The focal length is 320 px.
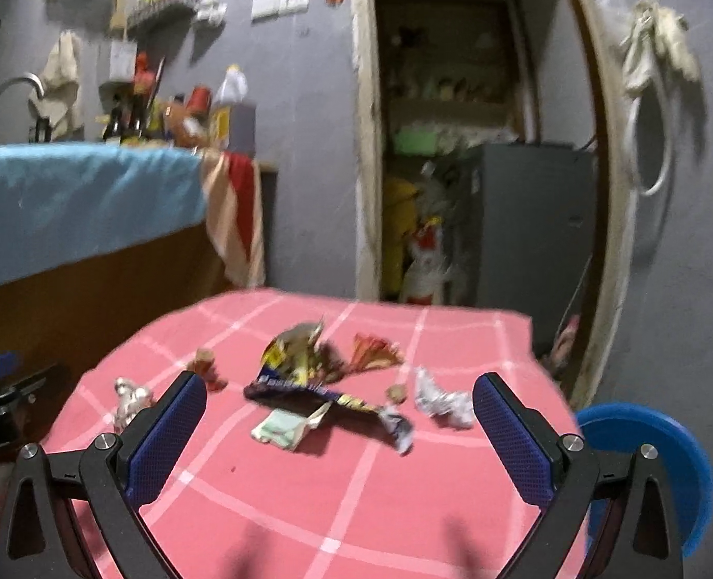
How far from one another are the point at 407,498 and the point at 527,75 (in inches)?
84.10

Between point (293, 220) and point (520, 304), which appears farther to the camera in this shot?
point (520, 304)

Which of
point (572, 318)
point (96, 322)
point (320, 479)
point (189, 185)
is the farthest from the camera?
point (572, 318)

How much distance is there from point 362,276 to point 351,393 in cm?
54.8

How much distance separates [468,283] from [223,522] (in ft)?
4.086

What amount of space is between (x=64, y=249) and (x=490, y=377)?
0.383 m

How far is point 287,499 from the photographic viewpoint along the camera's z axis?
0.161 metres

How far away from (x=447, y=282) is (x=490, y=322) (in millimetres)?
1324

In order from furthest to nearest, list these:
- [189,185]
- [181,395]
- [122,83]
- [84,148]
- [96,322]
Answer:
[122,83] → [189,185] → [96,322] → [84,148] → [181,395]

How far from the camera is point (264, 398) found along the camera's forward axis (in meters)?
0.254

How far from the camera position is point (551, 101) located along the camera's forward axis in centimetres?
122.2

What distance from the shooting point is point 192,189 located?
44.1cm

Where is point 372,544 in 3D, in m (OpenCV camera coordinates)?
(0.012, 0.141, 0.134)

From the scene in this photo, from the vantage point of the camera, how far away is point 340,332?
0.401 metres

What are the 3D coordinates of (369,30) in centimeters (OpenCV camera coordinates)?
(4.6, -65.6, 61.1)

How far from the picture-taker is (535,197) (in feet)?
3.203

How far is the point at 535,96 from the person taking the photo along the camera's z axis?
1405 millimetres

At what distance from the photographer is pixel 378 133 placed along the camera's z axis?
724 millimetres

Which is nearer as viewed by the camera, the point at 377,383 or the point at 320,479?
the point at 320,479

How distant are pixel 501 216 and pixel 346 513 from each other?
3.515 ft

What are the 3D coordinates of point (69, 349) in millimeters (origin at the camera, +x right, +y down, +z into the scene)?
(-315, 70, 240)

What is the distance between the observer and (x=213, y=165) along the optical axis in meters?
0.485

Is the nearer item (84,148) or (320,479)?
(320,479)
